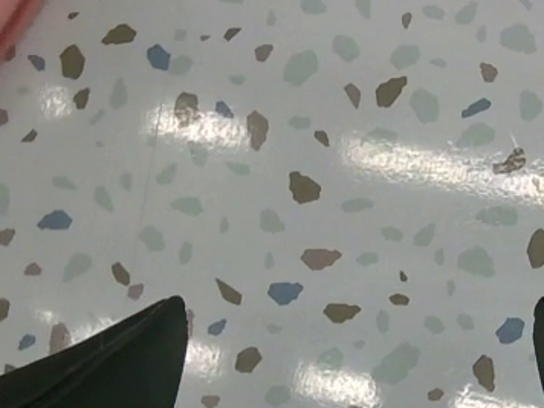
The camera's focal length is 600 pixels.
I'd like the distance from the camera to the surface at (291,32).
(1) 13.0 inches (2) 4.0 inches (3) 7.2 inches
1
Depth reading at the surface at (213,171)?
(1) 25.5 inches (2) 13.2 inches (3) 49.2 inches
2
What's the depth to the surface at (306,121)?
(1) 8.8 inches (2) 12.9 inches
2
